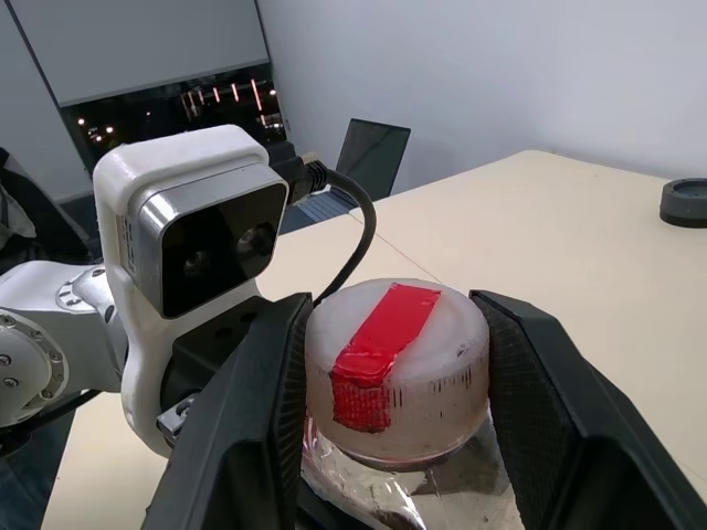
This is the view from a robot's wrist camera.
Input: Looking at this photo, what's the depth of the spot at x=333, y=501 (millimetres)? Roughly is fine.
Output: roughly 104 millimeters
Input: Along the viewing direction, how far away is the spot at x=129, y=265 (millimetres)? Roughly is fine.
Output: roughly 124 millimeters
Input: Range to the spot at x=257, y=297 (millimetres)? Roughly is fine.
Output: roughly 166 millimeters
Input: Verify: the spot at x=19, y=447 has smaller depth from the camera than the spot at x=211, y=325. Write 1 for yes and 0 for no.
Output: 0
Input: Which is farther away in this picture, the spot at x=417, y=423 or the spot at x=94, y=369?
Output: the spot at x=94, y=369
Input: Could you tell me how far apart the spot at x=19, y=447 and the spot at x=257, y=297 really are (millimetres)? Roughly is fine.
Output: roughly 161 millimeters
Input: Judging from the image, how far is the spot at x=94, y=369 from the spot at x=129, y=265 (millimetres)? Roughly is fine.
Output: roughly 99 millimeters
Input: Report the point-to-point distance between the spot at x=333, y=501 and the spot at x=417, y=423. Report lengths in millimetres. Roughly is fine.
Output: roughly 44 millimeters
